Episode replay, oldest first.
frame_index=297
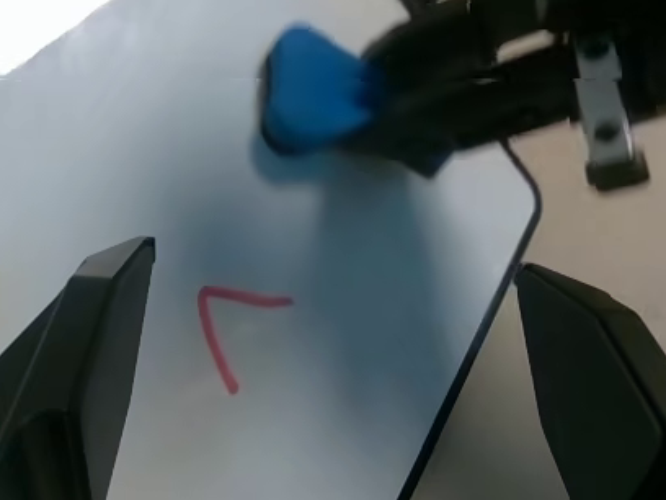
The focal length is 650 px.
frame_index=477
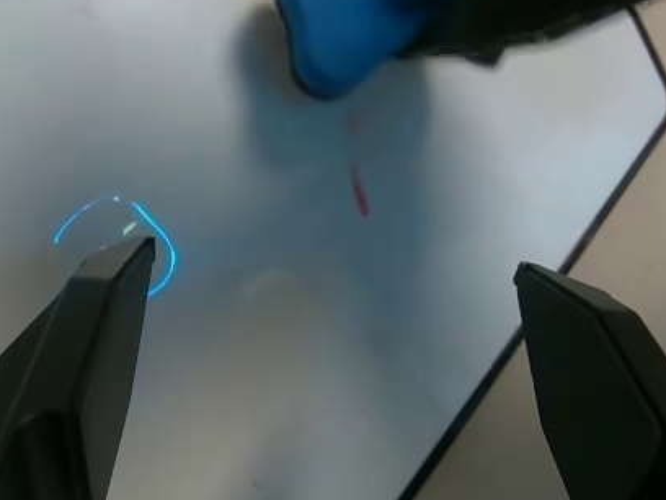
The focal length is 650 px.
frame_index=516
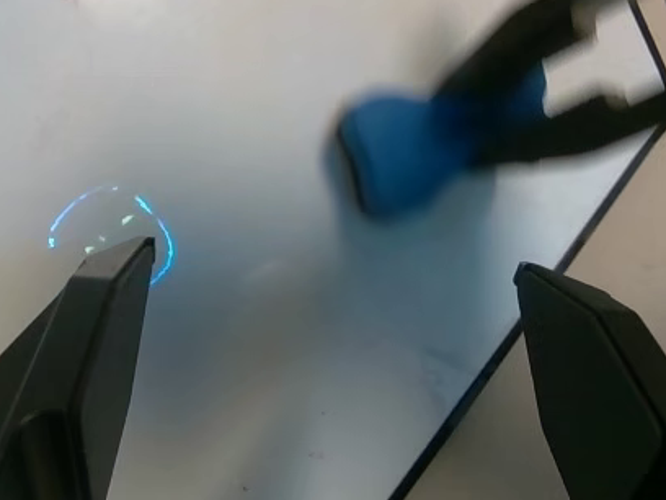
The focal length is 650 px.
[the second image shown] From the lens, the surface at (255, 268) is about 18.8 centimeters away.
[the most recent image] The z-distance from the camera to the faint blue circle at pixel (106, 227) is 16.0 centimeters.
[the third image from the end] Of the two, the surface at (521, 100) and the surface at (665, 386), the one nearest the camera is the surface at (665, 386).
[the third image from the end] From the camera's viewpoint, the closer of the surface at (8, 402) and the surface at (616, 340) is the surface at (8, 402).
